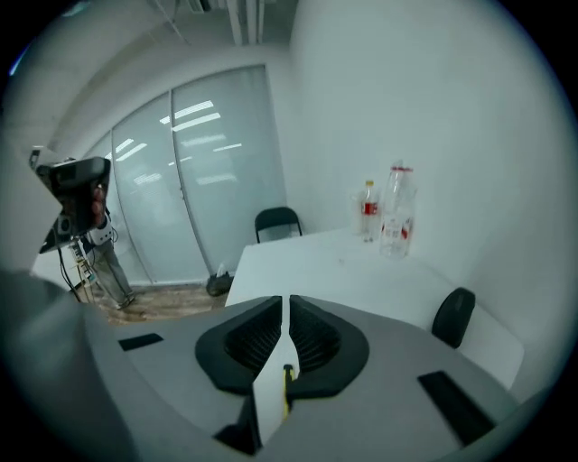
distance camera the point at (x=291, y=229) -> 1.53 metres
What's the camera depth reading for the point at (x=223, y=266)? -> 1.52 metres
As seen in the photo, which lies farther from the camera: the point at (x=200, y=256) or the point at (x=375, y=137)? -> the point at (x=200, y=256)
